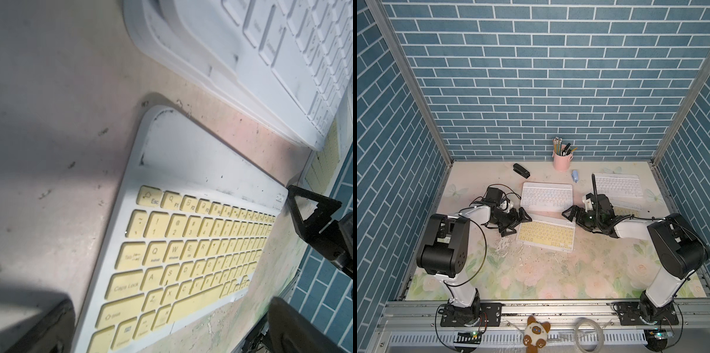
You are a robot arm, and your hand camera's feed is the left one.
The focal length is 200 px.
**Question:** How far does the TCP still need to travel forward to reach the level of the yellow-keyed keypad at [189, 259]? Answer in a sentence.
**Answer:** In the pointing direction, the distance still to close between the jaws and the yellow-keyed keypad at [189, 259] is 4.4 centimetres.

